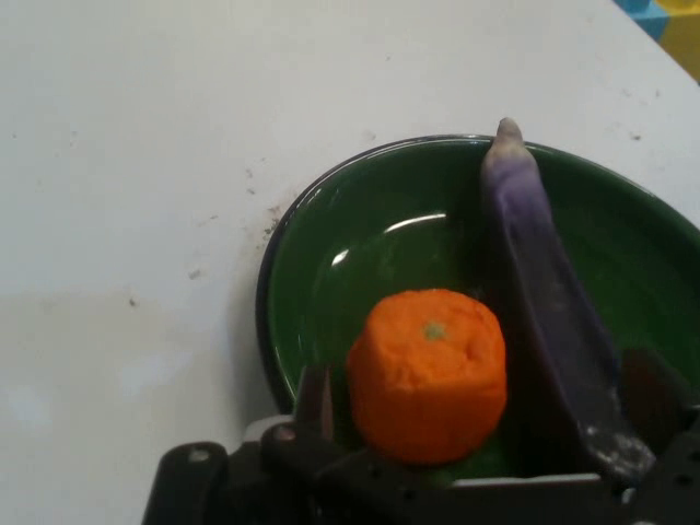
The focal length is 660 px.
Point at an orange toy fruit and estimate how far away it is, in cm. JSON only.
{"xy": [427, 360], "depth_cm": 24.0}
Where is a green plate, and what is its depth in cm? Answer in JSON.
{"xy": [389, 223], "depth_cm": 34.1}
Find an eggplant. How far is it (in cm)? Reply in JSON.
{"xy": [574, 427], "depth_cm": 24.4}
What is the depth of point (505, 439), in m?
0.275
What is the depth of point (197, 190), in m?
0.348
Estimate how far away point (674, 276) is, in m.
0.326
